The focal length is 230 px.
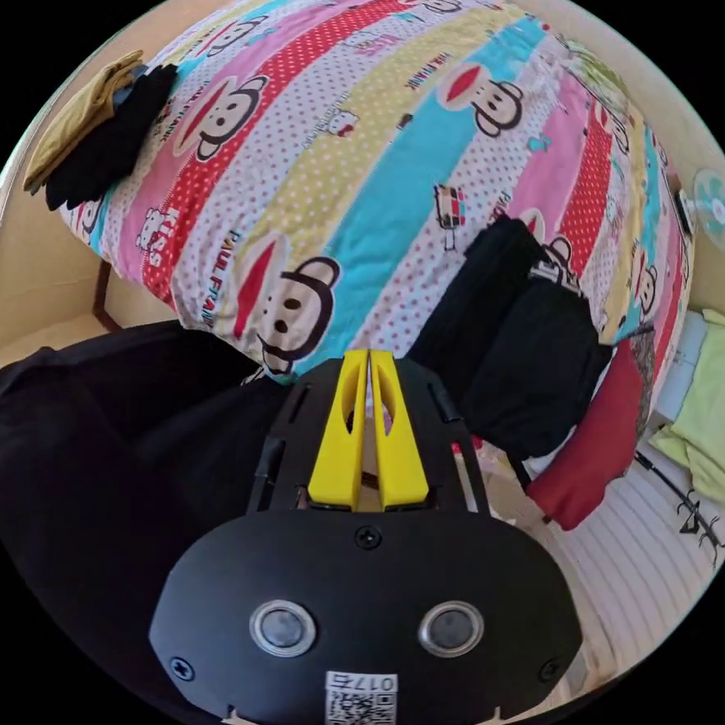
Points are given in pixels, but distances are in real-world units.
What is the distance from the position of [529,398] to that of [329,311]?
311mm

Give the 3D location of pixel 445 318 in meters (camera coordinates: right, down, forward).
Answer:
(0.102, -0.054, 0.270)

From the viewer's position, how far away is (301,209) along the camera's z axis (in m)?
0.259

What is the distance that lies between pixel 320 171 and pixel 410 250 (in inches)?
6.49

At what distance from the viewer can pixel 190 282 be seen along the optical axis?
0.904ft

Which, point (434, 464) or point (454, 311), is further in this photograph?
point (454, 311)

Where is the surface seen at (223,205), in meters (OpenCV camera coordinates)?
(-0.200, -0.222, 0.249)

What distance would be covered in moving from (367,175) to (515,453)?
0.469 m

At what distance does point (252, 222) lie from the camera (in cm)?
26.0

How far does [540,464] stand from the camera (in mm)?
301

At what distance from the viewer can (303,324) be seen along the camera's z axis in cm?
30.3

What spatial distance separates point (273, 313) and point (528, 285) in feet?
1.143

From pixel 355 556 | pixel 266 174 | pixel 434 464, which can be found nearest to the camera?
pixel 355 556

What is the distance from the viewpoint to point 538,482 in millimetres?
293

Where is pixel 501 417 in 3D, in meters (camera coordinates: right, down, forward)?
(0.199, 0.079, 0.291)

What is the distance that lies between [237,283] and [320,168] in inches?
7.61

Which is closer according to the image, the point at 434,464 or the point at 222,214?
the point at 434,464

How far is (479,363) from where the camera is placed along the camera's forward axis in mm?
288

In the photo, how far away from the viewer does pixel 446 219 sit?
27.3 cm

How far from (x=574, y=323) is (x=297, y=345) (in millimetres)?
407

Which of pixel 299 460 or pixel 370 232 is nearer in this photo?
pixel 299 460

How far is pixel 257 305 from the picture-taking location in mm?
291

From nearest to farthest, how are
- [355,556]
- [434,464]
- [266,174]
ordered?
[355,556] → [434,464] → [266,174]
